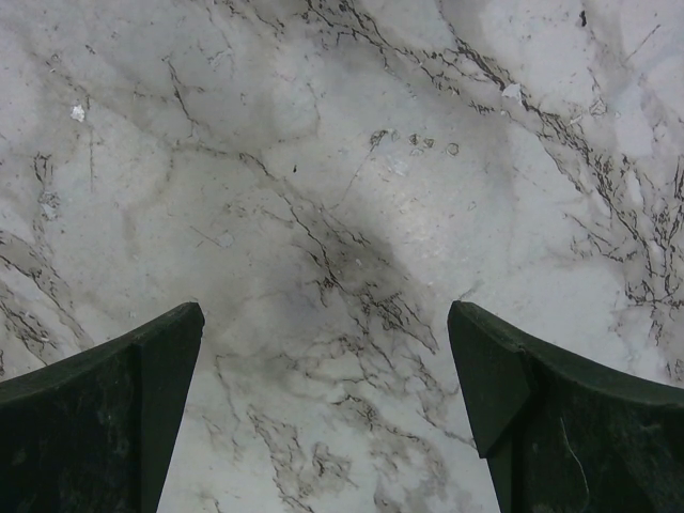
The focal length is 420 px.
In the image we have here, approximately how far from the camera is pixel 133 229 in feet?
0.63

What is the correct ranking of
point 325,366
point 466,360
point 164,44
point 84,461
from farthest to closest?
point 325,366 > point 164,44 > point 466,360 > point 84,461

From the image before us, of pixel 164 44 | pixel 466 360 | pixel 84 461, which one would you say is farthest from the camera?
pixel 164 44

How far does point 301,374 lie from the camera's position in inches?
8.43

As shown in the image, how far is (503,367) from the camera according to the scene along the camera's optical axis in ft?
0.33

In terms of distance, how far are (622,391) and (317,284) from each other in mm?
149

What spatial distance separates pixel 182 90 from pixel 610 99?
0.20 meters

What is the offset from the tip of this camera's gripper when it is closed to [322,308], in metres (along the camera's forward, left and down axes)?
(0.059, 0.004, 0.006)

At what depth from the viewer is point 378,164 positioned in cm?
19.5

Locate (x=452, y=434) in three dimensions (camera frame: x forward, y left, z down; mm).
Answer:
(228, -59, 96)

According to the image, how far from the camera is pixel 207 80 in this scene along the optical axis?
18.2 cm

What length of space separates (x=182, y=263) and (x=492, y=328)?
14.5cm

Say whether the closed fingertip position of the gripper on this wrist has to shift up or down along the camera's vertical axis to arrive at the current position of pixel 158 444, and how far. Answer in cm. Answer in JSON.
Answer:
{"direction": "down", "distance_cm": 3.2}

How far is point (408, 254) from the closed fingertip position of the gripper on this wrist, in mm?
71

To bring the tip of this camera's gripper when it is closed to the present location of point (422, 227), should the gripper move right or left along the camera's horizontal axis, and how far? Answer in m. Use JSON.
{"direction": "right", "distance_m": 0.045}

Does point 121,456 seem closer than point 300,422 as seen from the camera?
Yes

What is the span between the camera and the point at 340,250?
0.664 feet

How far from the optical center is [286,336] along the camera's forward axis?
0.21 meters

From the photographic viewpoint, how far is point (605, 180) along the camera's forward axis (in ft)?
0.67

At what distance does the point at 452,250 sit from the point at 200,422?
155mm

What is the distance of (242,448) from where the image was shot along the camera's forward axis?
0.22m

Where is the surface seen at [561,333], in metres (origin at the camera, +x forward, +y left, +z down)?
(0.220, -0.115, 0.040)

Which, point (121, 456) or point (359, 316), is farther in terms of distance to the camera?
point (359, 316)

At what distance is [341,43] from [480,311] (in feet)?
0.43

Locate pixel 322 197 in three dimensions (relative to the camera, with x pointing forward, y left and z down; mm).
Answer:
(196, 10, -29)

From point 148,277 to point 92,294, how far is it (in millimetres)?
28

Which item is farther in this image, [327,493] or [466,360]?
[327,493]
